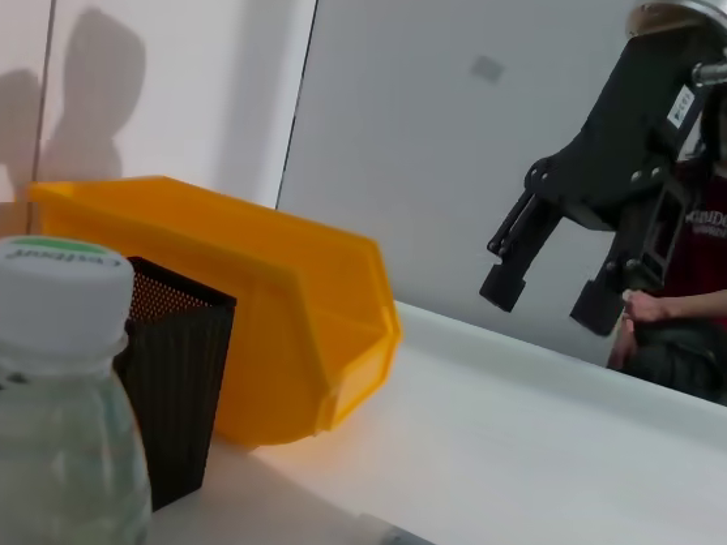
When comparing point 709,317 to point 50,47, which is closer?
point 50,47

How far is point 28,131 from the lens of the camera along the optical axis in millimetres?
522

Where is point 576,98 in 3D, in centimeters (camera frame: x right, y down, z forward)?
(21.2, -17.4, 80.8)

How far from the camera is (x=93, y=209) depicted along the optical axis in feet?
1.530

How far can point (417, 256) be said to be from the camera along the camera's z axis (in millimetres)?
885

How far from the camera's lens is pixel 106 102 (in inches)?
23.18

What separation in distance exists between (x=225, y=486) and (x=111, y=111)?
0.312m

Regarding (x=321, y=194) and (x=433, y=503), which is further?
(x=321, y=194)

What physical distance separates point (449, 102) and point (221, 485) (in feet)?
1.758

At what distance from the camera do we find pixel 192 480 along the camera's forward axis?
41.3 centimetres

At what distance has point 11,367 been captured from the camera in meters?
0.168

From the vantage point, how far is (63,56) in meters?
0.534

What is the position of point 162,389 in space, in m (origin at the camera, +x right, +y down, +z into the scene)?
(-0.093, 0.054, 0.366)

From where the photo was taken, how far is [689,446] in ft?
2.143

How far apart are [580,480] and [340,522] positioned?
199 millimetres

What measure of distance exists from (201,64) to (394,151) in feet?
0.839

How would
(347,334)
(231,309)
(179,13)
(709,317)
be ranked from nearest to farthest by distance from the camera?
(231,309) < (347,334) < (179,13) < (709,317)

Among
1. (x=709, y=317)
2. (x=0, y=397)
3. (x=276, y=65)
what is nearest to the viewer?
(x=0, y=397)

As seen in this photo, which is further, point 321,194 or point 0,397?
point 321,194

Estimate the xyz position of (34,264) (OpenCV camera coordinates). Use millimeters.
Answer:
(-69, -2, 167)

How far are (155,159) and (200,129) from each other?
66 millimetres

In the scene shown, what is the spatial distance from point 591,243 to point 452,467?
389 mm

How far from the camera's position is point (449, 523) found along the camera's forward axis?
0.449m
